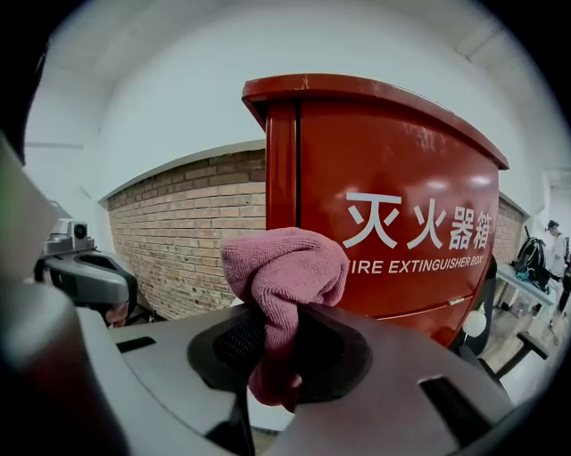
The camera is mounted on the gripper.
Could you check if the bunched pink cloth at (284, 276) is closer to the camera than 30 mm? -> No.
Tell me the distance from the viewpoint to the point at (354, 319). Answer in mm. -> 62 mm.
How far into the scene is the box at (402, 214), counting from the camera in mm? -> 86 mm.
